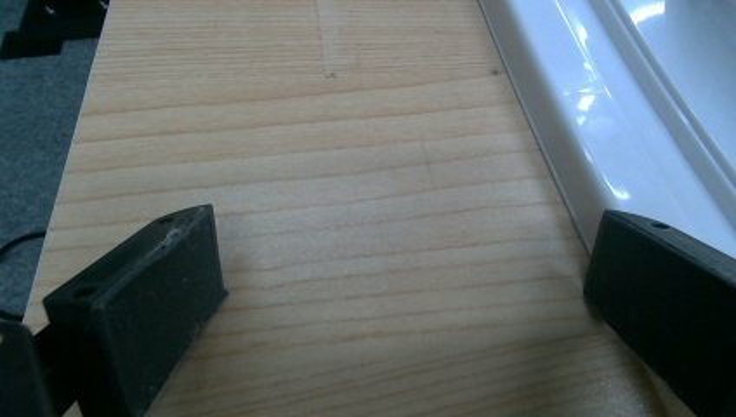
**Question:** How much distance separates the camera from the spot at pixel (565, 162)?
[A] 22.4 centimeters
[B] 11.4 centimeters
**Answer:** [B] 11.4 centimeters

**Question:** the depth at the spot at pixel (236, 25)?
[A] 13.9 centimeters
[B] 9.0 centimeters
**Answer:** [A] 13.9 centimeters

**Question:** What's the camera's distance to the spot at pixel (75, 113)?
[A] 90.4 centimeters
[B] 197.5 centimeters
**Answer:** [A] 90.4 centimeters

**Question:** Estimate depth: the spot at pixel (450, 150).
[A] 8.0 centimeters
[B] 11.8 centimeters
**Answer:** [B] 11.8 centimeters

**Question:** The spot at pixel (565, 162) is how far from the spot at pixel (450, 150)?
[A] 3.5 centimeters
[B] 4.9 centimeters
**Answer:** [A] 3.5 centimeters

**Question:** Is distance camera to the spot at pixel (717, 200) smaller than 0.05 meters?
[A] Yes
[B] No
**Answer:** [B] No

